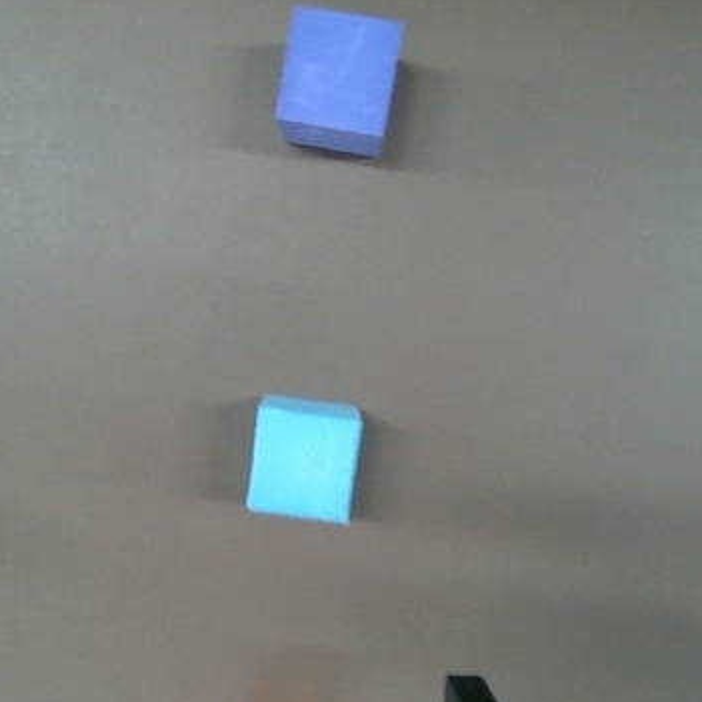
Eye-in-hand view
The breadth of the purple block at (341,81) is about 0.063m.
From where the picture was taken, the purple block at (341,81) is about 0.416m away.
